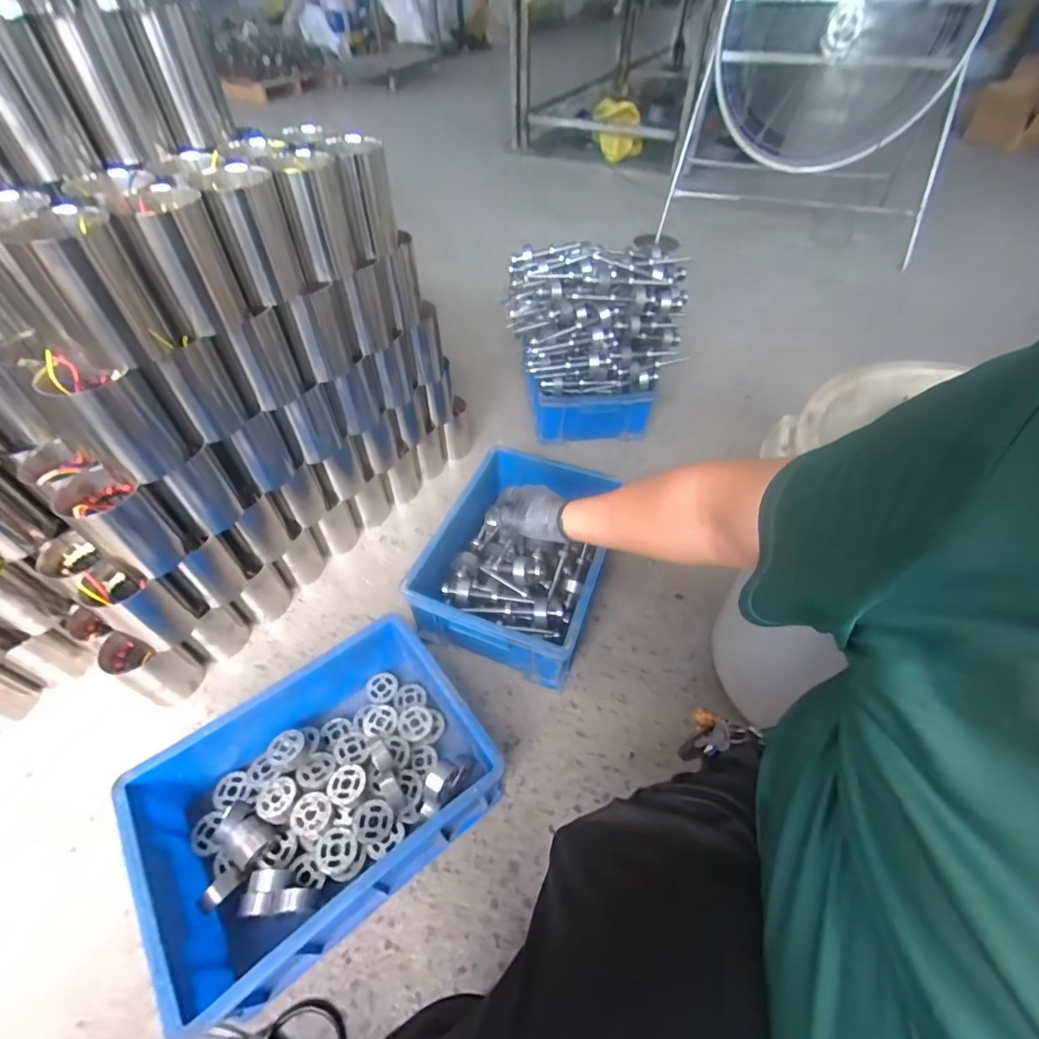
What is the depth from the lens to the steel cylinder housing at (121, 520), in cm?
65.8
